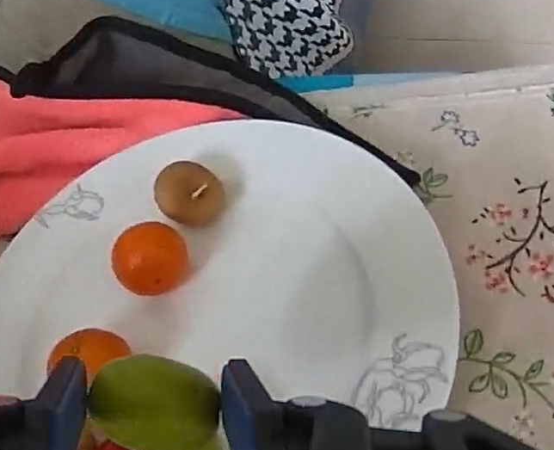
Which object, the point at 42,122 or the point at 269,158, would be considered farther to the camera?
the point at 42,122

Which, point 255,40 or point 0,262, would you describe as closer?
point 0,262

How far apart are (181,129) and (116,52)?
0.07 meters

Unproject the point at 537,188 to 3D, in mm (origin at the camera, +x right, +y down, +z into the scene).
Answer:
(111, -15, 255)

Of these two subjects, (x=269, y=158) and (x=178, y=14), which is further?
(x=178, y=14)

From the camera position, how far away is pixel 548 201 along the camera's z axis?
0.821ft

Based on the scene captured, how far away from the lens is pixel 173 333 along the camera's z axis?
24.6cm

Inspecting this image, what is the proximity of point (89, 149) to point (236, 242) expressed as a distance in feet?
0.32

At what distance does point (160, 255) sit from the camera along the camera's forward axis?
0.24m

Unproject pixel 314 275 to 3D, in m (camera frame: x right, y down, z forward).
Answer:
(0.014, 0.019, 0.245)

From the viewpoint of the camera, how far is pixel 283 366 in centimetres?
22.6

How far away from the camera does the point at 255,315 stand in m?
0.24

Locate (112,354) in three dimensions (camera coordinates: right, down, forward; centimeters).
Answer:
(-5.8, 4.6, 22.0)

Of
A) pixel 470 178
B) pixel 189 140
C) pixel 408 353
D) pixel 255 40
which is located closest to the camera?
pixel 408 353

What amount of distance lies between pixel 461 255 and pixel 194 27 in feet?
0.66

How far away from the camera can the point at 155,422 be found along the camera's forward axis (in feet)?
0.44

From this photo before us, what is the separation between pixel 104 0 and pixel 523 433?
0.943ft

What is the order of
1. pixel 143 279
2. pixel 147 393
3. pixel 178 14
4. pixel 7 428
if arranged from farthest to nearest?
1. pixel 178 14
2. pixel 143 279
3. pixel 147 393
4. pixel 7 428

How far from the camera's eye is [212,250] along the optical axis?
0.26 m

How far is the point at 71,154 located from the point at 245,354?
0.464ft

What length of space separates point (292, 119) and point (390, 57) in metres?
0.58

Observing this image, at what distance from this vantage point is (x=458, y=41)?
81.9 centimetres

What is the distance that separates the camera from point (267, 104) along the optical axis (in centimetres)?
31.2
